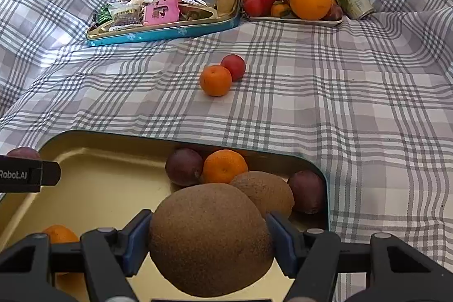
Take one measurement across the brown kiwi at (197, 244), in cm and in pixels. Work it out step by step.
True size: about 4.5 cm
Endpoints: (156, 266), (259, 214)
Size in the image = sqrt((259 - 156)^2 + (266 - 214)^2) = 115 px
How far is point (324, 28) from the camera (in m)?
0.492
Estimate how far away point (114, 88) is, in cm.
44.0
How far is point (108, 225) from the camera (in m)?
0.286
